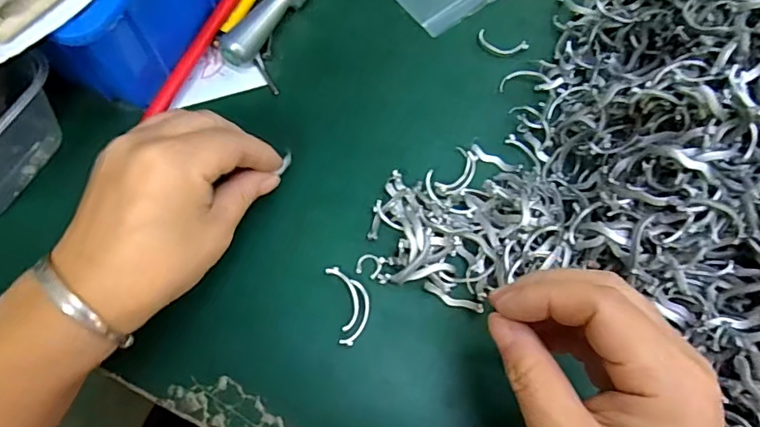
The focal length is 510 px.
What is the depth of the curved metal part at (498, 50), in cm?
33.7
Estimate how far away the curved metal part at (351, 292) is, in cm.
27.5
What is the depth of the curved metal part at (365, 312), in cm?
27.2
